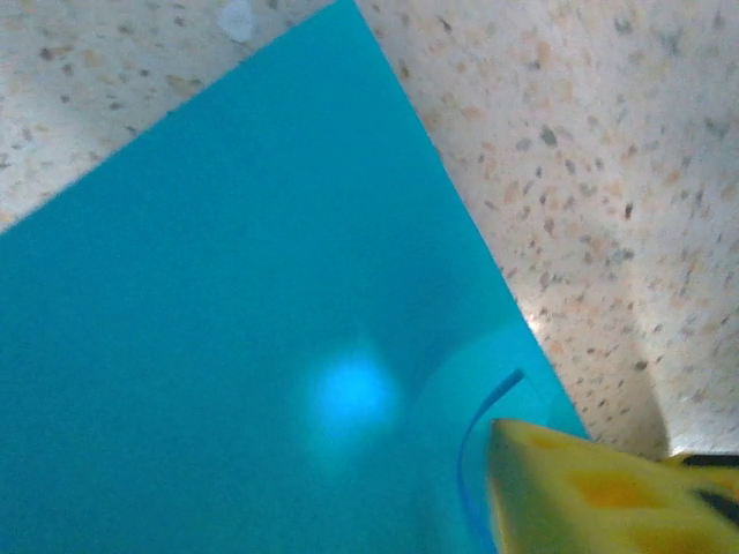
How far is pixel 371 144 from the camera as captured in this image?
0.320 feet

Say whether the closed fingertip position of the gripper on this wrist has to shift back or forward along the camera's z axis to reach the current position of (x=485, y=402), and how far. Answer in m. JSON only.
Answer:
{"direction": "forward", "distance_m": 0.023}

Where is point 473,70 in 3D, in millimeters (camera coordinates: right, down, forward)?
(23, -45, 98)

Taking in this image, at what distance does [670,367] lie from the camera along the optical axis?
0.430 feet

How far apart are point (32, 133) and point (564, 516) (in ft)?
0.409

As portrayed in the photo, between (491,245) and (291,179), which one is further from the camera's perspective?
(491,245)

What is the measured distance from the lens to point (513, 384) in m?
0.119

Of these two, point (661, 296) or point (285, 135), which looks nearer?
point (285, 135)

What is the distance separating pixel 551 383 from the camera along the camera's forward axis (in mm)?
128

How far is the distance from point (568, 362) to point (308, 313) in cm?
7.9

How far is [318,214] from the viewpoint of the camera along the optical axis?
0.094m

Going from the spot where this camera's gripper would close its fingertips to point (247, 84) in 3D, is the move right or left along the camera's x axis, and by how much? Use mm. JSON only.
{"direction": "left", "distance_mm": 27}

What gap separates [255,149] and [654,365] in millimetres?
125

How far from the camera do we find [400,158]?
0.329 ft

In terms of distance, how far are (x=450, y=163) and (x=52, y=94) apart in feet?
0.289

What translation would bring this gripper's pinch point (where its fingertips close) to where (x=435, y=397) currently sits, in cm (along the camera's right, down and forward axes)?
(1.5, -0.4, 1.8)

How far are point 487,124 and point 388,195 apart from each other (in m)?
0.028

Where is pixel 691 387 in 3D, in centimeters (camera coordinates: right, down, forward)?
(9.7, 3.3, 13.4)

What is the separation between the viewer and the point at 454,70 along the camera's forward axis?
0.320ft

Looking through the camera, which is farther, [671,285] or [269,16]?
[671,285]

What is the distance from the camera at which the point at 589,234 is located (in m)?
0.114

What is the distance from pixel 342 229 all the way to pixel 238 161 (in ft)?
0.082

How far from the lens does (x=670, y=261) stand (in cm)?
11.8

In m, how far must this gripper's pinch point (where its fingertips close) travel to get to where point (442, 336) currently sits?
0.029

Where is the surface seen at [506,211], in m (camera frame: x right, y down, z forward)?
(0.034, -0.016, 0.110)
